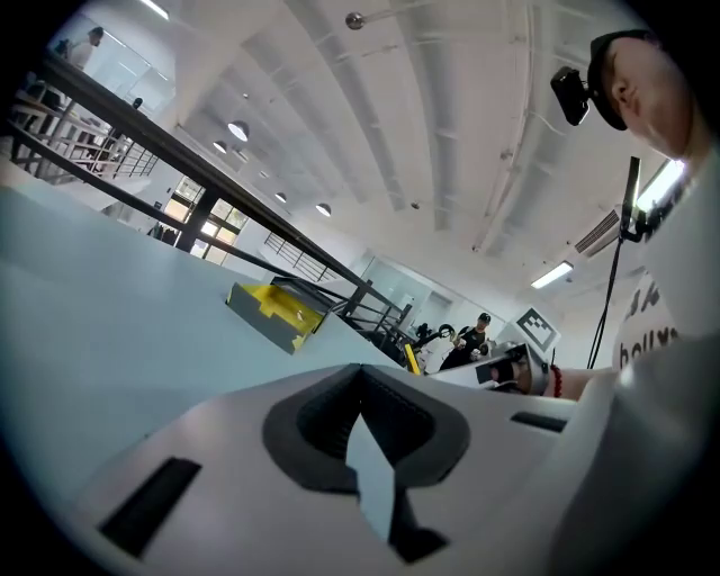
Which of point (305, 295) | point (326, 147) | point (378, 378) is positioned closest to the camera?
point (378, 378)

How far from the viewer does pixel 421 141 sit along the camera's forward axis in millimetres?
2302

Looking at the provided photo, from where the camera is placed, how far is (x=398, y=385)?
0.239 ft

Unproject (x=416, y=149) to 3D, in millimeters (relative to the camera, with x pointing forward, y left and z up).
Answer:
(2516, -1041, 2483)

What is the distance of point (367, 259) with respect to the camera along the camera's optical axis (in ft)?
16.915

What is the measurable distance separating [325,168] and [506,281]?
5.751 metres

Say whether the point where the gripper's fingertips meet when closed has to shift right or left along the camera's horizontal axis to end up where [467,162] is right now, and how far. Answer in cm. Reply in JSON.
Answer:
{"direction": "right", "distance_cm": 176.5}

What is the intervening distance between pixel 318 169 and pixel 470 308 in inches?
225.09

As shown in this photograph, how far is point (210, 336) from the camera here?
8.43 inches

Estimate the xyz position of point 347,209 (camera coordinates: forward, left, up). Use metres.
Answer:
(5.315, 0.408, 2.496)

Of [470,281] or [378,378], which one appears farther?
[470,281]

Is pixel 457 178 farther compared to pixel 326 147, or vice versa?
pixel 326 147

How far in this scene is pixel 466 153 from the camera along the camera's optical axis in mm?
2023

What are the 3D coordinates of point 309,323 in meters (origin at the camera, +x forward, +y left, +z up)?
(0.509, 0.154, -0.118)

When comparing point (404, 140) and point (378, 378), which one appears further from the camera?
point (404, 140)

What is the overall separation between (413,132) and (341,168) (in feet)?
7.540

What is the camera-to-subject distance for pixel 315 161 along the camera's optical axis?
4015mm

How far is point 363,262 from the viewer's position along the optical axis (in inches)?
202.98

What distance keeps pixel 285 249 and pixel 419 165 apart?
5.021m

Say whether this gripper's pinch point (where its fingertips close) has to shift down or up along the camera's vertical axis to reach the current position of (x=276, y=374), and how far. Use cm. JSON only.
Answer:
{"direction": "down", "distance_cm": 9.2}

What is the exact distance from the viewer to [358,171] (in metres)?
3.913

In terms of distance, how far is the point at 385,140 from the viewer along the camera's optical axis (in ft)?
8.894

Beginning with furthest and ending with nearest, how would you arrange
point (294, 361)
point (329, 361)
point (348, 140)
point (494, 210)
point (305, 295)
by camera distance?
point (348, 140) → point (494, 210) → point (305, 295) → point (329, 361) → point (294, 361)

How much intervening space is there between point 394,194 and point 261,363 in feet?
15.312

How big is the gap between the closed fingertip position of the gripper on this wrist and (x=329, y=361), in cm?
31.9

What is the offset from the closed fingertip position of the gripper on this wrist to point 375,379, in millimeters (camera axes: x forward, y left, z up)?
(-27, 0, 4)

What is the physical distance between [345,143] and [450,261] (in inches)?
151.95
